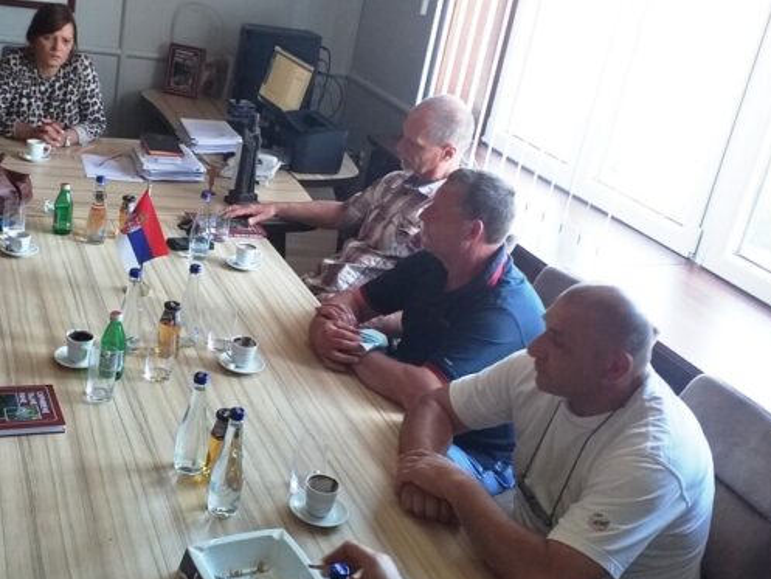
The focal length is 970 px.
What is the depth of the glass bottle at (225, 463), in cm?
171.9
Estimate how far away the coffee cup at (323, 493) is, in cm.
181.2
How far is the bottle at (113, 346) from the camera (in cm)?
218.5
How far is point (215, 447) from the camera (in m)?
1.815
